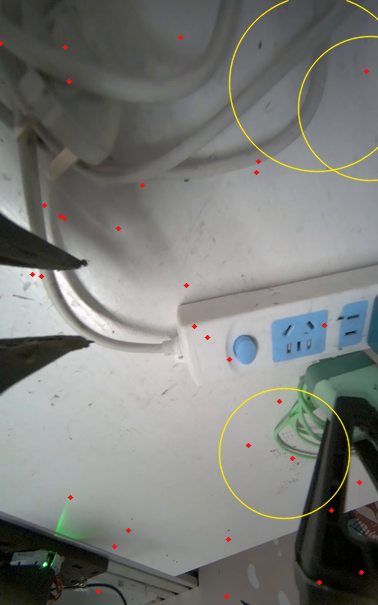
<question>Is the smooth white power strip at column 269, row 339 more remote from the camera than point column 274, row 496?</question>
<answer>no</answer>
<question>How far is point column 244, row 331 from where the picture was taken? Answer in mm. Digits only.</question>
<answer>128</answer>
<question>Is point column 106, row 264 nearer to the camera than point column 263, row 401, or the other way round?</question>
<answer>point column 106, row 264</answer>
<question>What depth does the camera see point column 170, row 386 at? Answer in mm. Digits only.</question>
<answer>179</answer>
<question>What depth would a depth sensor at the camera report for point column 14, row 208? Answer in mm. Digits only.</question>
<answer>110</answer>
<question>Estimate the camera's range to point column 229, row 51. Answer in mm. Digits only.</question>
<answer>96</answer>
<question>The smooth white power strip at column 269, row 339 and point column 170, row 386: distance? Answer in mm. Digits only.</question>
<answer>92</answer>
